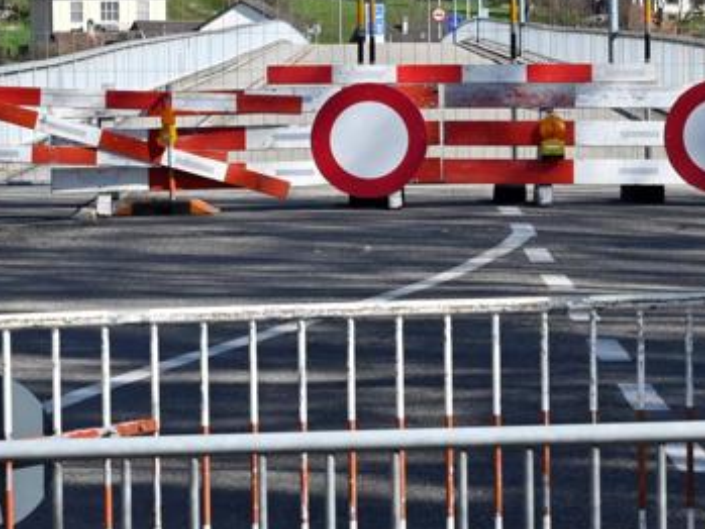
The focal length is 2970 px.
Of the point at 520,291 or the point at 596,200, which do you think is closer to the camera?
the point at 520,291

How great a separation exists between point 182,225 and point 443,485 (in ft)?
42.2

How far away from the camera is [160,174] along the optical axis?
25.0 meters

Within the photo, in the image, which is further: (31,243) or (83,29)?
(83,29)

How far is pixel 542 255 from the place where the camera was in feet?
66.0

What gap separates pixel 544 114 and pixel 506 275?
7.67 metres

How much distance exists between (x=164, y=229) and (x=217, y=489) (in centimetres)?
1245

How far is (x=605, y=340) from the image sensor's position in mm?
14763

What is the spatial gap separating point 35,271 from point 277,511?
9.36m

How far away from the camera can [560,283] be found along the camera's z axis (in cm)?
1787

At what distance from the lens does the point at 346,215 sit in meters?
24.3

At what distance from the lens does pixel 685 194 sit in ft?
89.6

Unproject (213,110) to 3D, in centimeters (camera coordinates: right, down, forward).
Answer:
(-119, -132, 2528)

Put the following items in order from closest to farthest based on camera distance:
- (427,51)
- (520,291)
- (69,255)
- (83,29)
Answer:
1. (520,291)
2. (69,255)
3. (83,29)
4. (427,51)

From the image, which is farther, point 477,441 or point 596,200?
point 596,200

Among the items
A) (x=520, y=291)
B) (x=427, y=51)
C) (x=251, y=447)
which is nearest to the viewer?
(x=251, y=447)

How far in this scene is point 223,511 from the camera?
1033 centimetres

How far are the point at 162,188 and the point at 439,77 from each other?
3023mm

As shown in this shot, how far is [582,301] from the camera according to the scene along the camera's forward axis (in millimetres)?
8876

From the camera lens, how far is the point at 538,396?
12.7 meters

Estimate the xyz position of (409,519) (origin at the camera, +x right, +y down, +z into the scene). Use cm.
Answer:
(19, 88, 1018)

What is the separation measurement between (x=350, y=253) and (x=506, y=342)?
5.13 m

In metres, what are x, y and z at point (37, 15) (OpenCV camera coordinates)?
(-3.34, -2.65, 31.37)
